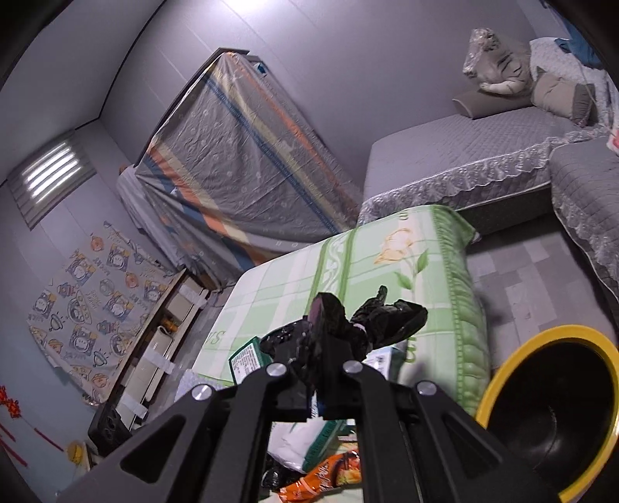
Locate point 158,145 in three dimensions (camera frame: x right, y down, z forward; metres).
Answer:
(-1.253, -0.970, 1.489)

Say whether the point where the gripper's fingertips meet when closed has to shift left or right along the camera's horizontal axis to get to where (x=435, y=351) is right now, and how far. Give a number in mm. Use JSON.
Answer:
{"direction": "right", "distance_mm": 179}

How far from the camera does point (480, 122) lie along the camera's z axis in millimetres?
984

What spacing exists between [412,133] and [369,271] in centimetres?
141.9

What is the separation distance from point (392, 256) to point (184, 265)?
2.559 metres

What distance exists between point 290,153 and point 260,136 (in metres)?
0.231

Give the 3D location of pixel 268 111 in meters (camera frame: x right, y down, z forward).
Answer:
(-0.257, -0.936, 1.237)

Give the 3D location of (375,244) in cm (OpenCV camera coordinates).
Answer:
(15.5, -4.5, 54.8)

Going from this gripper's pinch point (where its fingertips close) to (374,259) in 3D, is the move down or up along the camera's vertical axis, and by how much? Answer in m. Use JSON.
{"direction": "up", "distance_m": 0.044}

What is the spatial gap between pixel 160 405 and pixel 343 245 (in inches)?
87.03

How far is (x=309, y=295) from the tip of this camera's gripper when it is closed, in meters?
0.448

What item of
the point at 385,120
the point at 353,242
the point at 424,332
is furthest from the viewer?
the point at 385,120

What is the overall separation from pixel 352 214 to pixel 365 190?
1.630 ft

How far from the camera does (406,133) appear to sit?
1.435 metres

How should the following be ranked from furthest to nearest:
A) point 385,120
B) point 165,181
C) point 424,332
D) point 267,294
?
point 165,181 → point 385,120 → point 267,294 → point 424,332

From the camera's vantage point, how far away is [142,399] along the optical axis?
1582 mm

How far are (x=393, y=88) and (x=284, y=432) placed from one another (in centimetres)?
198.0

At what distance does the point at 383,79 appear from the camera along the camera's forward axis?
130.3 cm

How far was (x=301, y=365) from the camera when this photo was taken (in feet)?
0.288

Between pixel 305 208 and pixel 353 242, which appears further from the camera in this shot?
pixel 305 208

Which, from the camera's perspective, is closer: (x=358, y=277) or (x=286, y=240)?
(x=358, y=277)

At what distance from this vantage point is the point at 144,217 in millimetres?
2126

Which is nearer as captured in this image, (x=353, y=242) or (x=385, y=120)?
(x=353, y=242)

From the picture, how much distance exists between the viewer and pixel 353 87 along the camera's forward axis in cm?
141.2

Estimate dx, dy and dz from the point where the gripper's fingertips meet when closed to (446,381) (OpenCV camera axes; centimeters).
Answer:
(18.2, 12.2, 12.2)

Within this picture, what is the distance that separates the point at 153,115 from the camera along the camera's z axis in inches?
70.45

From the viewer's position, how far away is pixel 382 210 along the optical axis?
1004 mm
